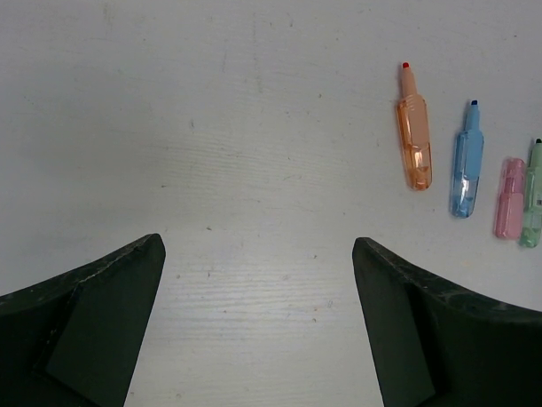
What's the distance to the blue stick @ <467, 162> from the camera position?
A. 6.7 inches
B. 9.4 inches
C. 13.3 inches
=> C.
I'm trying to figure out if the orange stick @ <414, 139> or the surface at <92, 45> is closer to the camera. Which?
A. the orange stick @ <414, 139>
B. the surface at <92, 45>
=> B.
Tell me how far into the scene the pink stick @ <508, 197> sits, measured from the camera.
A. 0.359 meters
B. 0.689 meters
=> A.
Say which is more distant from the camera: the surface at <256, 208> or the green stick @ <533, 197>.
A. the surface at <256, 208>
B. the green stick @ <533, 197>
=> B.
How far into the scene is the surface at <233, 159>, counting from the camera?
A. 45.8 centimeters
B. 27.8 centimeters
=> B.
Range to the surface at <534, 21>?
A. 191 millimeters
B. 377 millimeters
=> B.
